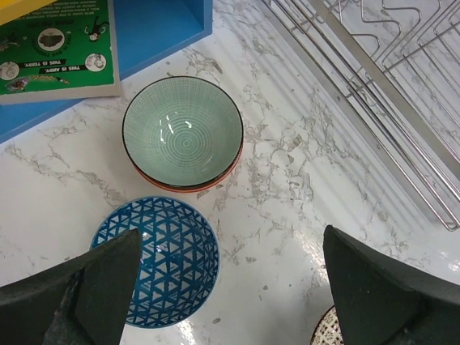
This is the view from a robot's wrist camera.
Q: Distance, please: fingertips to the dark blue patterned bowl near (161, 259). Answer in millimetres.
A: 205 mm.
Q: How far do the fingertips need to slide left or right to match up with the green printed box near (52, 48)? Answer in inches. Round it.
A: Left by 8 in.
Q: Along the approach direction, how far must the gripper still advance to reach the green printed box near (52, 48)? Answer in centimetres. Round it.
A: 26 cm.
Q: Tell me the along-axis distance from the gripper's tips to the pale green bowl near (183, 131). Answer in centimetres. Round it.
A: 19 cm.
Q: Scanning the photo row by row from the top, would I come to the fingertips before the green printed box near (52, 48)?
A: No.
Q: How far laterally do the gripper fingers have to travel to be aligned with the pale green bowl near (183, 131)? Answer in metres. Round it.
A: Left by 0.05 m.
